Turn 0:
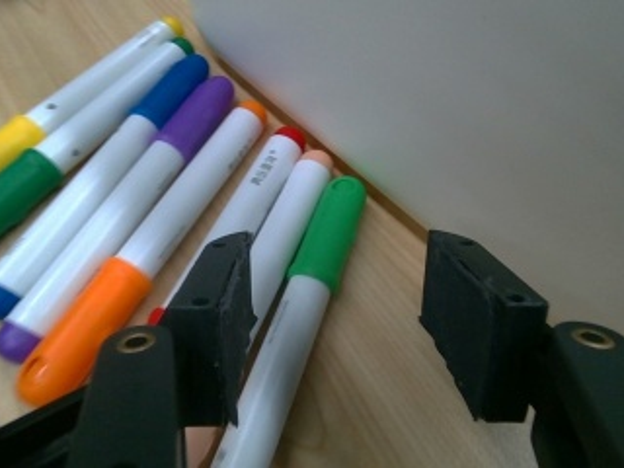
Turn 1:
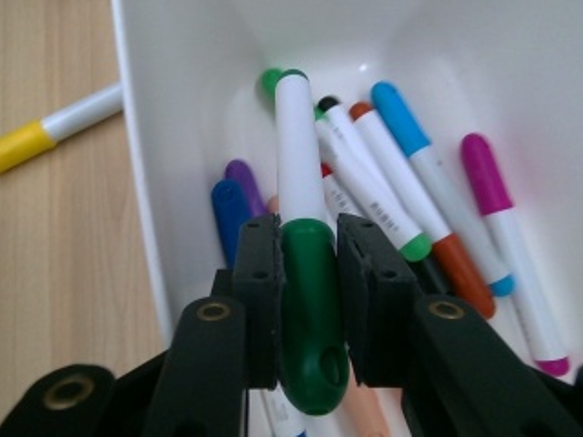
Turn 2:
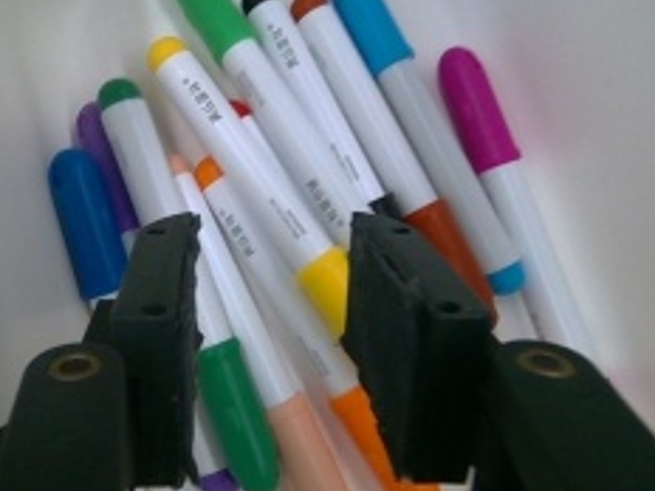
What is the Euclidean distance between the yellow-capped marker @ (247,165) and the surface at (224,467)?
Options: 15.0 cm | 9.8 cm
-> 9.8 cm
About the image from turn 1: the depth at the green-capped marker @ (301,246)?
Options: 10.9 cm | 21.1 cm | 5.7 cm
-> 10.9 cm
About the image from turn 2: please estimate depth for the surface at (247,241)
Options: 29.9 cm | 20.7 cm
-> 20.7 cm
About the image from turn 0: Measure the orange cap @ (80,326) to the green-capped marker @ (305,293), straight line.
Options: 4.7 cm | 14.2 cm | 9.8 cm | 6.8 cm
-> 6.8 cm
